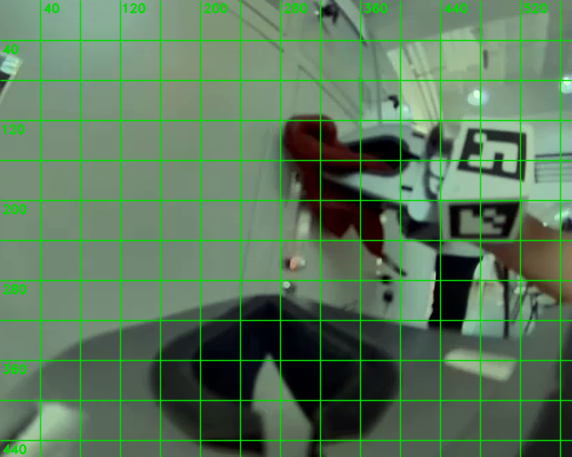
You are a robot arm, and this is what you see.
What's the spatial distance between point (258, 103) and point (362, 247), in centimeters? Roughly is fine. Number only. 30
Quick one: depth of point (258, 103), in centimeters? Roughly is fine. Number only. 18
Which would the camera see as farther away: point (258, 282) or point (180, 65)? point (258, 282)
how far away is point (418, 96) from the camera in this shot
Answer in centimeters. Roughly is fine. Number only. 437
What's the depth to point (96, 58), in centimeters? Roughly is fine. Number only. 7
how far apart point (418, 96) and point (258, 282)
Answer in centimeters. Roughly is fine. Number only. 663
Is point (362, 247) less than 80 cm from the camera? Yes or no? yes
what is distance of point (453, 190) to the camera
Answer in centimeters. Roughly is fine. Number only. 13
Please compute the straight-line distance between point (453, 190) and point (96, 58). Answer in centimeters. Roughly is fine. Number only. 27
